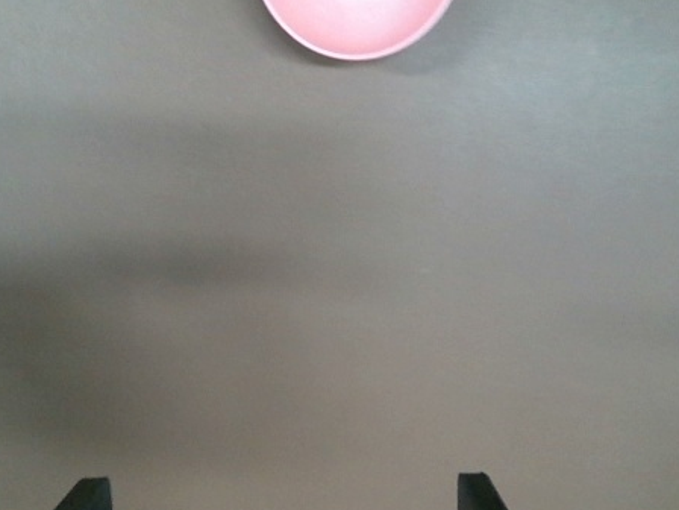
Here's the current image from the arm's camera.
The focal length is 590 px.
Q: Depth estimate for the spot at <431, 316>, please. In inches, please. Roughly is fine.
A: 19 inches
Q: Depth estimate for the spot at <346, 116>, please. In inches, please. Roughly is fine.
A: 18 inches
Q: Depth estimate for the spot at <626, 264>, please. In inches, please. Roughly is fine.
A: 19 inches
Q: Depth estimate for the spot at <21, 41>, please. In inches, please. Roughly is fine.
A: 18 inches
